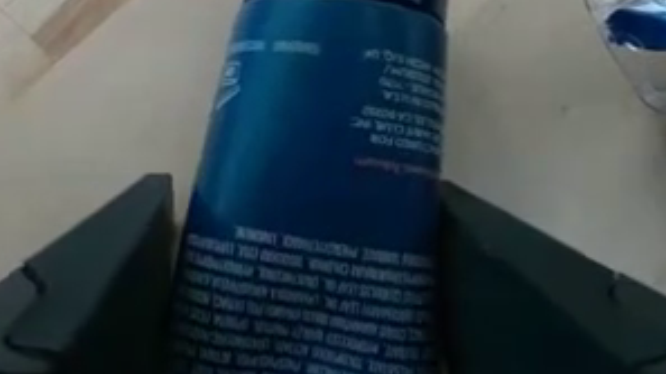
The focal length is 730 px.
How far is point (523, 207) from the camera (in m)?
0.110
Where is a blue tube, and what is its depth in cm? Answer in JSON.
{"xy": [312, 173], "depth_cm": 8.7}
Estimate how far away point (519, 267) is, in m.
0.076
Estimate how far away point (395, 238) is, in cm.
8.7
